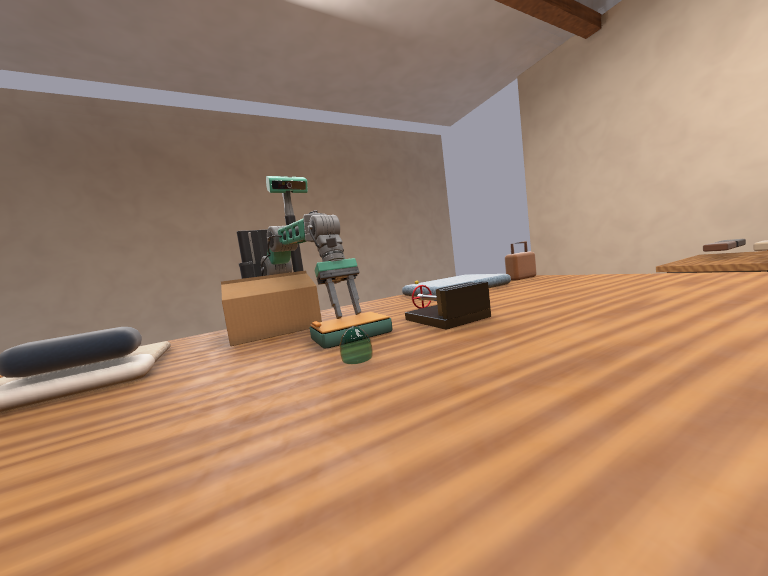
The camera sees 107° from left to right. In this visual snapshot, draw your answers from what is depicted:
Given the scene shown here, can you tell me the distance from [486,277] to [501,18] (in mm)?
4248

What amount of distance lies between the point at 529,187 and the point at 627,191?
54.19 inches

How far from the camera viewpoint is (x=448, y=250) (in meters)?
7.132

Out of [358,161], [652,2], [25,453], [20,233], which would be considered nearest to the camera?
[25,453]

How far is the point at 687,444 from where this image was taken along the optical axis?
22.8 cm

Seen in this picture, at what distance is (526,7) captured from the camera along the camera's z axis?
10.078ft

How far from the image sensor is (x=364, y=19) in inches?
131.70

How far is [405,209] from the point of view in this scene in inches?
256.94

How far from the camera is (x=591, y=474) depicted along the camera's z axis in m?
0.212

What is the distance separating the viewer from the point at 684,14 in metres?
2.923

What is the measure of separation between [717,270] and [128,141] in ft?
22.885

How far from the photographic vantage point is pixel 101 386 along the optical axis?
0.557 metres

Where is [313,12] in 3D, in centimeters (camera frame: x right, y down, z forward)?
(-78.8, -307.9, 316.8)

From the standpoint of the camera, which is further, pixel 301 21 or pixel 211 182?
pixel 211 182

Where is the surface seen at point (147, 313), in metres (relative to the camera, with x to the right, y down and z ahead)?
(-3.695, 0.398, 4.428)

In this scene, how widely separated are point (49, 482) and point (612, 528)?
49.2 centimetres

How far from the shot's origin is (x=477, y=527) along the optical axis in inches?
7.20

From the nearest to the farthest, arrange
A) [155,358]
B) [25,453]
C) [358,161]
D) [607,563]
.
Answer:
[607,563], [25,453], [155,358], [358,161]

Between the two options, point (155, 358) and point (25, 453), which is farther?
point (155, 358)

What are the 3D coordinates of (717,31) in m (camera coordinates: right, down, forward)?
(3.243, -2.494, 2.756)

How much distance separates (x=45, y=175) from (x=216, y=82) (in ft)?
8.688

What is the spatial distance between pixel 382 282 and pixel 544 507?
6.118 m
